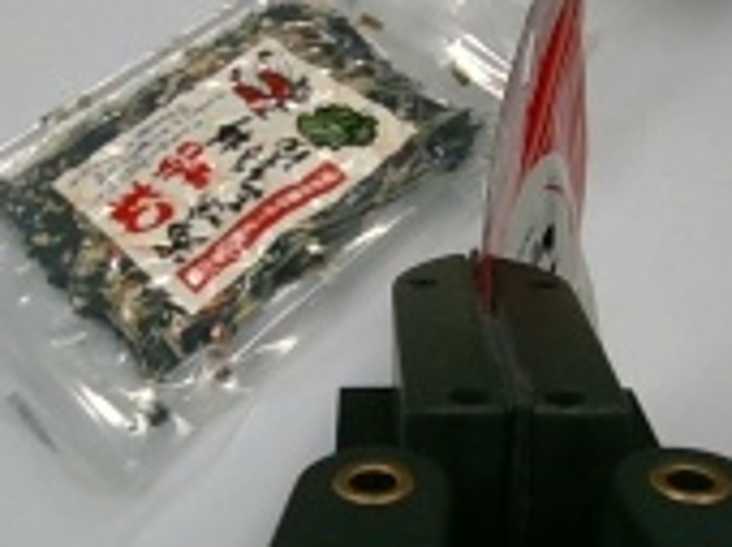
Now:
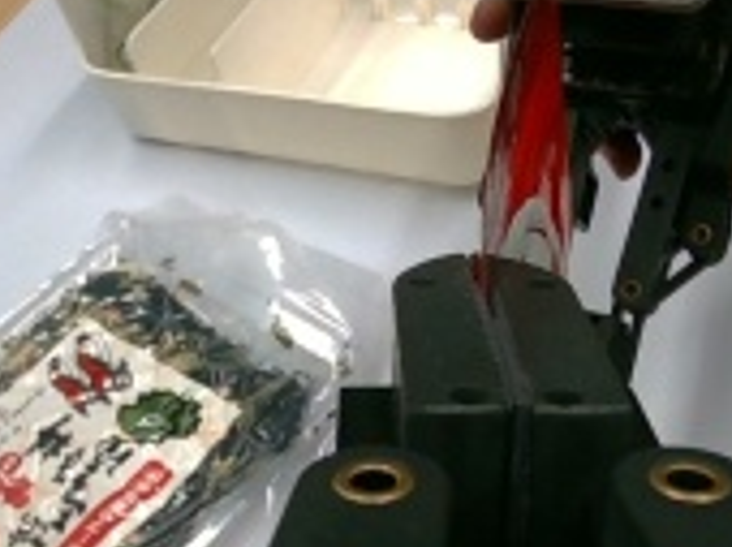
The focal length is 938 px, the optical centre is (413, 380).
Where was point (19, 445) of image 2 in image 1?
[200, 137]
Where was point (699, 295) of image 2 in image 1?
out of view
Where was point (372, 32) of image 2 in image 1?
out of view
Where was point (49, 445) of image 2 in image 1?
[229, 140]
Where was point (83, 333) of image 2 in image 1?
[265, 50]
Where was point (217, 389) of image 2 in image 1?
[394, 110]
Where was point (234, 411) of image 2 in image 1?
[410, 129]
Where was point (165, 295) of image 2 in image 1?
[346, 26]
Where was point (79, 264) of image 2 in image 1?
out of view
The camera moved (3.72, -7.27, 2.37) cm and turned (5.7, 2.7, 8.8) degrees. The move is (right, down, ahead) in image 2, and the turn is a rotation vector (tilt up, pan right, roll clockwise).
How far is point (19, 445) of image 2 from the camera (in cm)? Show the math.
In image 1: (200, 137)
Lens distortion: small
Corrected for the turn = (200, 137) rotated by (-5.7, -2.7, -8.8) degrees = (130, 270)
Shift in y = 270 − 445 = -175 px
Pixels from centre = 270 − 380 = -110 px
Depth = (focal length × move down − pixels from centre × move ahead) ÷ shift = (938 × (-7.27) − (-110) × 2.37) ÷ (-175) = (-6819.26 − (-260.7)) ÷ (-175) = -6558.56 ÷ (-175) = 37.5 cm
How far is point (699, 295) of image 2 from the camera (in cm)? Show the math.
In image 1: out of view, so can't triangulate
Estimated depth ≈ 39.1 cm
